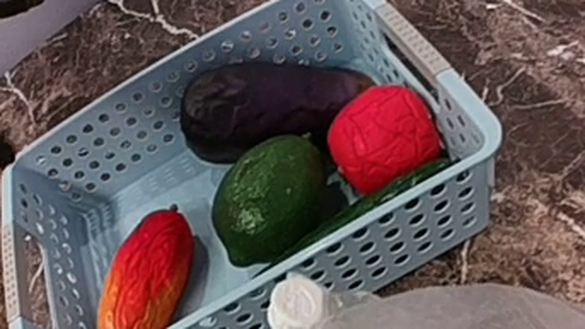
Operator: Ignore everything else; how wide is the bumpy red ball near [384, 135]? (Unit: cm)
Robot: Roughly 6.3 centimetres
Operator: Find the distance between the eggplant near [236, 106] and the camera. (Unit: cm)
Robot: Roughly 35.9 centimetres
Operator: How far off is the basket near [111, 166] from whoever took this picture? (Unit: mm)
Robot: Roughly 412 millimetres
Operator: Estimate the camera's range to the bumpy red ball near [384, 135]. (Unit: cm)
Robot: Roughly 33.3 centimetres
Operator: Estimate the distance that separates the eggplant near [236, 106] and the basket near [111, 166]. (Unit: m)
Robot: Roughly 0.128 metres
